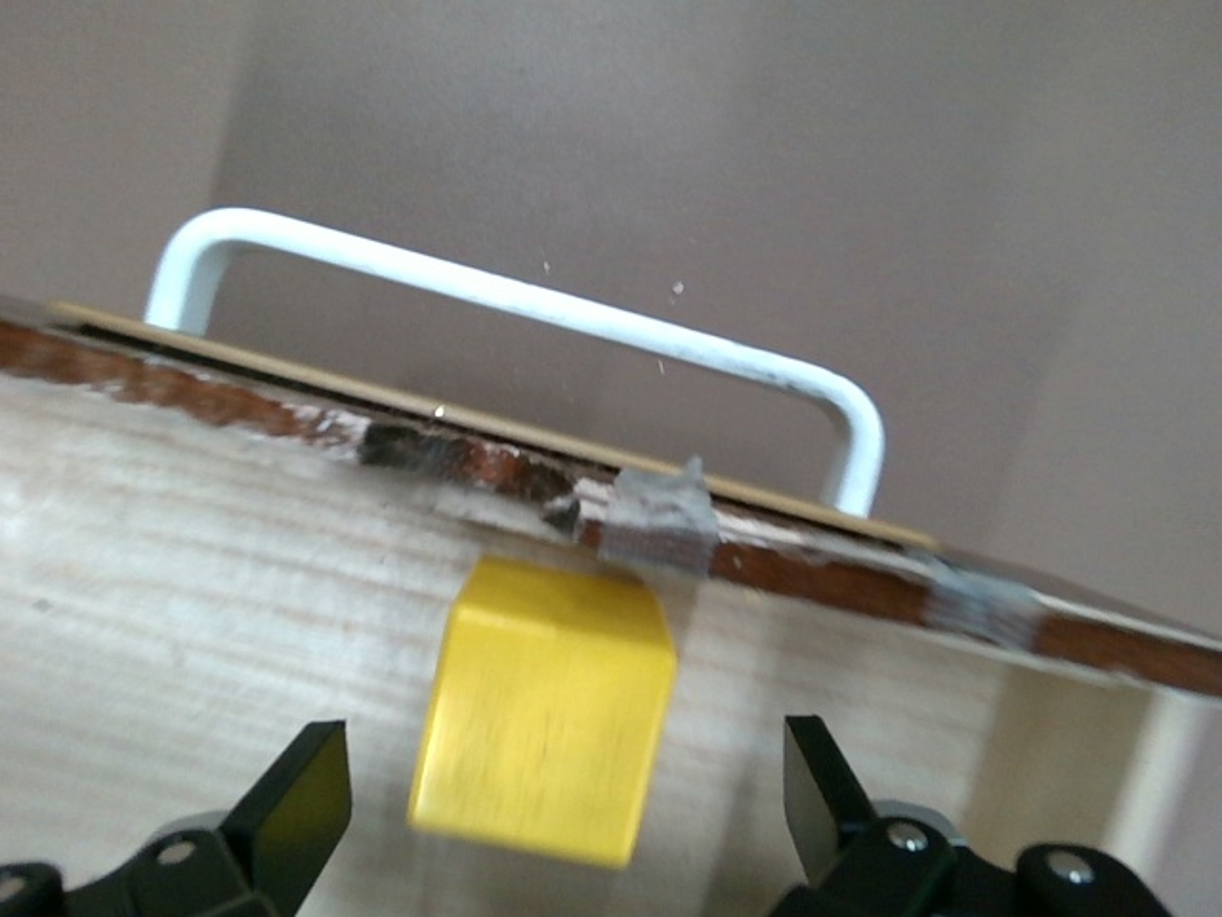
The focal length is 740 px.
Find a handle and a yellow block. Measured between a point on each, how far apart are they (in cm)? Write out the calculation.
Handle: pixel (201, 249), depth ~ 15.9 cm
Yellow block: pixel (554, 682), depth ~ 15.0 cm
Offset across the image ~ 11.9 cm
Depth offset = 15.9 - 15.0 = 0.9 cm
Straight-line distance = sqrt(offset across the image**2 + depth offset**2) = sqrt(11.9**2 + 0.9**2) = 11.9 cm
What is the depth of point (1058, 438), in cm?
31.7
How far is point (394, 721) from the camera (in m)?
0.20
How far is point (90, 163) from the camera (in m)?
0.29
